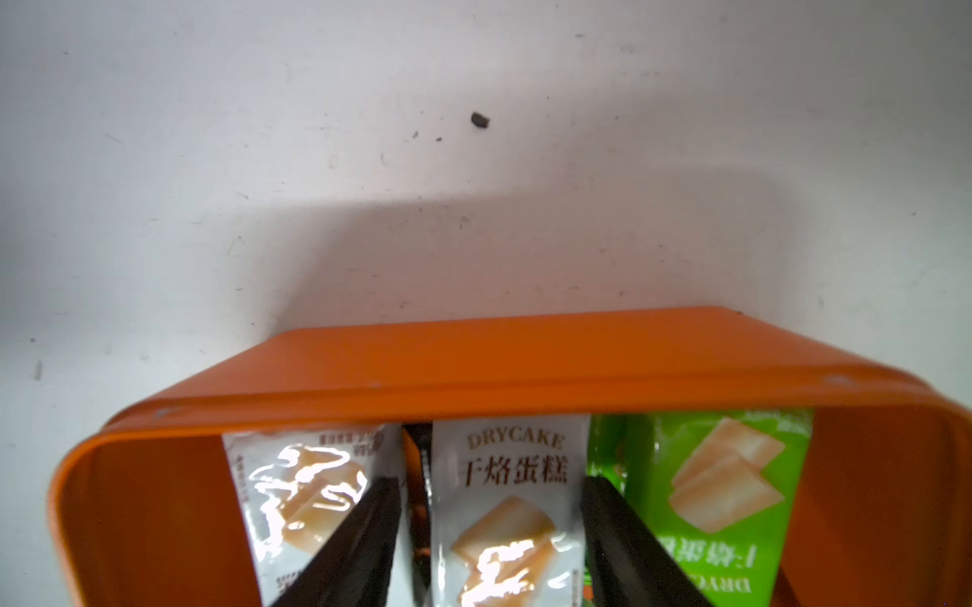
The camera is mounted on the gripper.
**To guard the green packet seen at x=714, y=466 against a sideways collision with the white packet seen at x=508, y=464, on which side of the green packet seen at x=714, y=466 should a bumper go, left or right?**
Left

**If a vertical line is drawn on the image halfway between the white packet seen at x=508, y=464 and the green packet seen at x=714, y=466, is the green packet seen at x=714, y=466 to its right or left?**
Right

